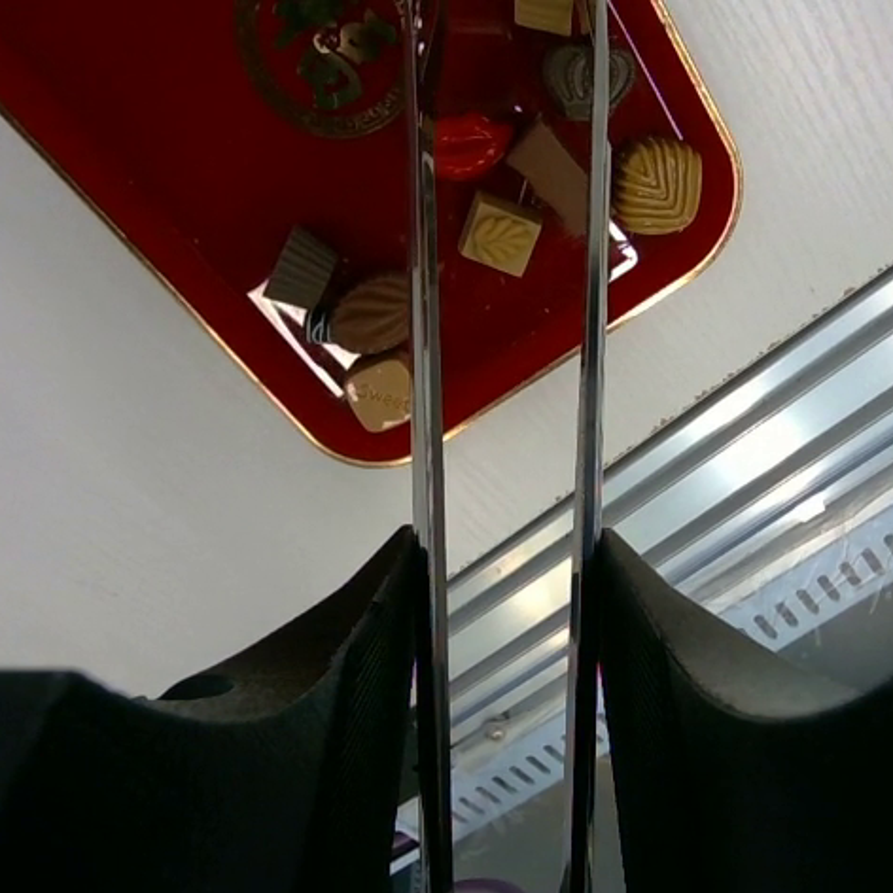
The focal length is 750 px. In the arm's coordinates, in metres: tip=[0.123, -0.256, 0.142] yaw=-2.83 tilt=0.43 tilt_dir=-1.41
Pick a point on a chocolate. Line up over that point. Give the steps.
Chocolate: pixel (540, 156)
Going straight down, the gripper lands at: (484, 356)
Gap right in the picture: about 0.017 m
Gap up in the picture: about 0.067 m
Picture right, in the arm's axes = (cos(yaw), sin(yaw)) = (cos(-2.83), sin(-2.83)) = (-0.952, -0.307)
Picture up, in the arm's axes = (-sin(yaw), cos(yaw)) = (0.307, -0.952)
Move = gap right * picture right + gap up * picture up = 0.017 * (-0.952, -0.307) + 0.067 * (0.307, -0.952) = (0.004, -0.069) m
Target = tip + move = (0.123, -0.256) + (0.004, -0.069) = (0.127, -0.325) m
Distance to move = sqrt(0.004^2 + (-0.069)^2) = 0.069 m
Lined up before the move (within 0.02 m)? 0.069 >= 0.02, so no
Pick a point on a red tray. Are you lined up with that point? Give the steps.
Red tray: pixel (165, 105)
Going straight down, the gripper lands at: (484, 356)
Gap right in the picture: about -0.094 m
Gap up in the picture: about 0.081 m
Picture right, in the arm's axes = (cos(yaw), sin(yaw)) = (cos(-2.83), sin(-2.83)) = (-0.952, -0.307)
Picture up, in the arm's axes = (-sin(yaw), cos(yaw)) = (0.307, -0.952)
Move = gap right * picture right + gap up * picture up = -0.094 * (-0.952, -0.307) + 0.081 * (0.307, -0.952) = (0.114, -0.048) m
Target = tip + move = (0.123, -0.256) + (0.114, -0.048) = (0.237, -0.304) m
Distance to move = sqrt(0.114^2 + (-0.048)^2) = 0.124 m
Lined up (within 0.02 m)? 0.124 >= 0.02, so no
